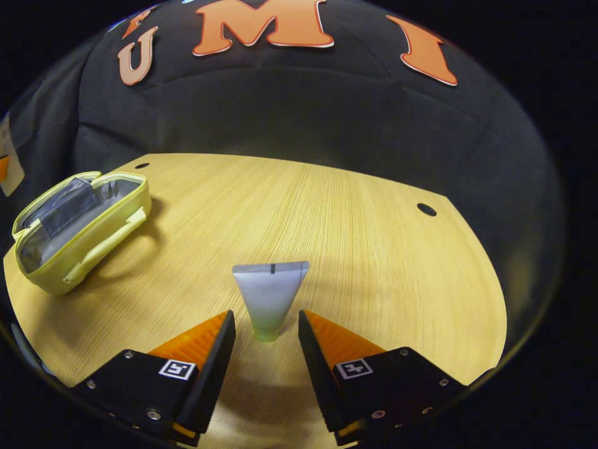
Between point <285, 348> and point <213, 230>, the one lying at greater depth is point <213, 230>.
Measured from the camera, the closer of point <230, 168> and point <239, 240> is point <239, 240>.
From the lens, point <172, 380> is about 45mm away.
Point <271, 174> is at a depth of 480mm.
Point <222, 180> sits 435mm from the camera.
